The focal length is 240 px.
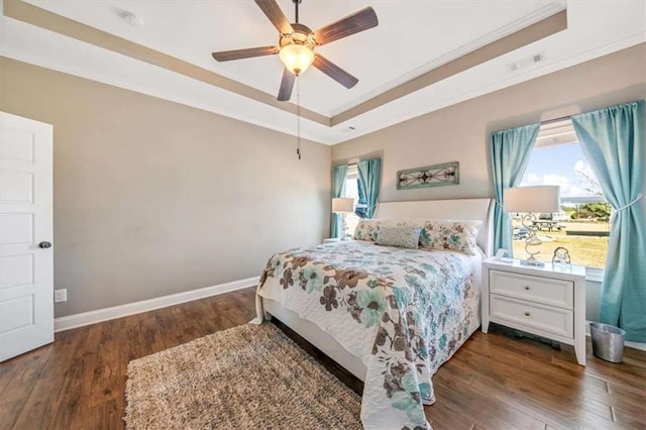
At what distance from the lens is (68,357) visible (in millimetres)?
1970

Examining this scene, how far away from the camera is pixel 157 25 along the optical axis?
223cm

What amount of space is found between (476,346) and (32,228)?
4.11 meters

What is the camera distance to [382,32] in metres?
2.31

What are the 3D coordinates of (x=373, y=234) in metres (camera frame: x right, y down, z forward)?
(0.72, 0.28, 3.33)

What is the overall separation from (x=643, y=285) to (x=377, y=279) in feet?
7.81

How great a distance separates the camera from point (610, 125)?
212cm

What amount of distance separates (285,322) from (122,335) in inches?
63.8

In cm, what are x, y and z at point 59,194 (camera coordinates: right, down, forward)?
(-272, -21, 242)

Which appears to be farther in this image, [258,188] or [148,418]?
[258,188]

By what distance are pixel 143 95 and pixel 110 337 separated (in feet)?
9.02

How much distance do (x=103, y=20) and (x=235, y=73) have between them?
4.05 ft

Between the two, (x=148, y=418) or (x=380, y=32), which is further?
(x=380, y=32)

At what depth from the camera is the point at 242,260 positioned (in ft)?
12.5

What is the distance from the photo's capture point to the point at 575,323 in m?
1.86

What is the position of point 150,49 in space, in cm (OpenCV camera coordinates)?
(-182, -175, 250)

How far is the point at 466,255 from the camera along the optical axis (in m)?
2.45

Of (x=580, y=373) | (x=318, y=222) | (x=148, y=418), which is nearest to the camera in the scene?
(x=148, y=418)

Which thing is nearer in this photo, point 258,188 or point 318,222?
point 258,188

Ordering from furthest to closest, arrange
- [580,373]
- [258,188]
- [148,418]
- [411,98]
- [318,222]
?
[318,222]
[258,188]
[411,98]
[580,373]
[148,418]

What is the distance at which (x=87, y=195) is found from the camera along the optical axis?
2.57 meters

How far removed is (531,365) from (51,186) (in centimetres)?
442

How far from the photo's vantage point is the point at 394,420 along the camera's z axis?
1.27 meters
